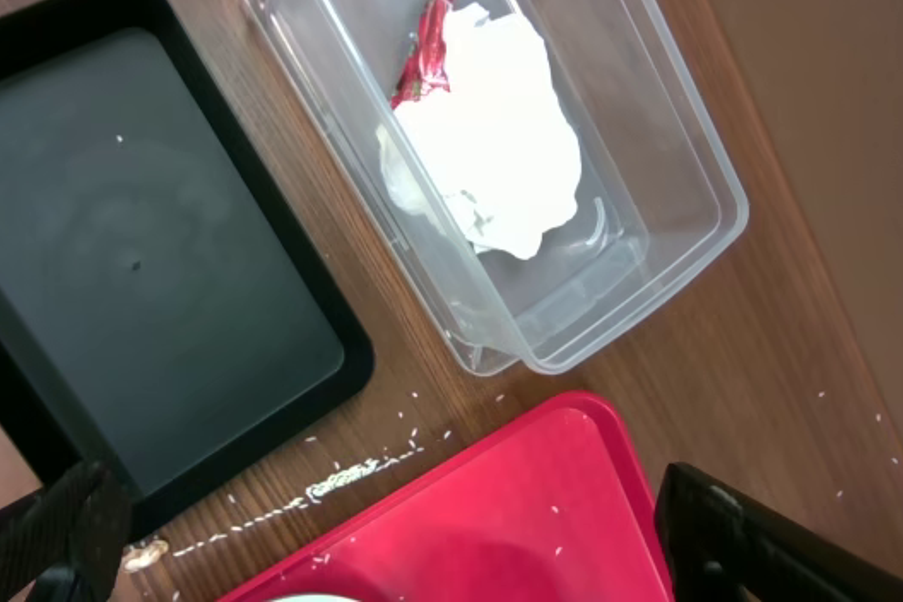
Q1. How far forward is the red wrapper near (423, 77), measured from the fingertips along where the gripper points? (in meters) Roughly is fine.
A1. Estimated 0.32 meters.

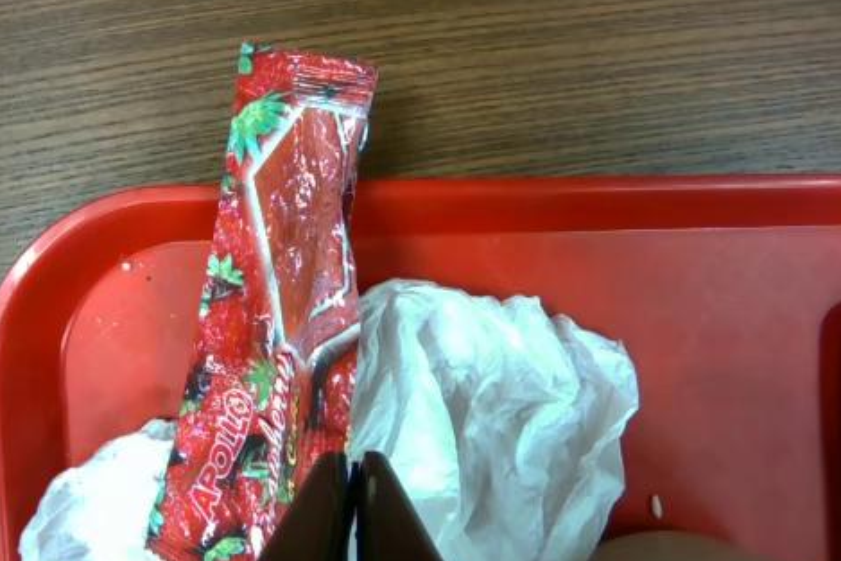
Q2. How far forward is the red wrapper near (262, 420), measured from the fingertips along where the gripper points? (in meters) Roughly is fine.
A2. Estimated 0.03 meters.

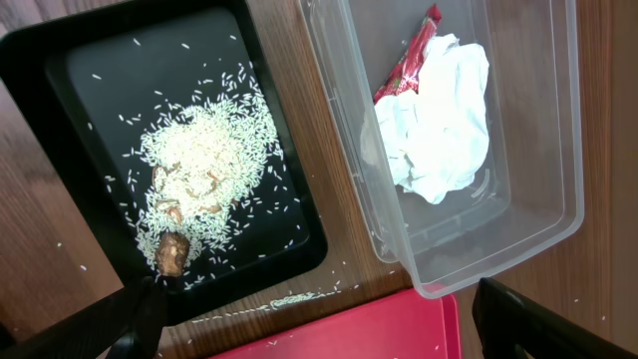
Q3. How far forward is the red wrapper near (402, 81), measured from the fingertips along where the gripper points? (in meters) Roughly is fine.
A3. Estimated 0.25 meters.

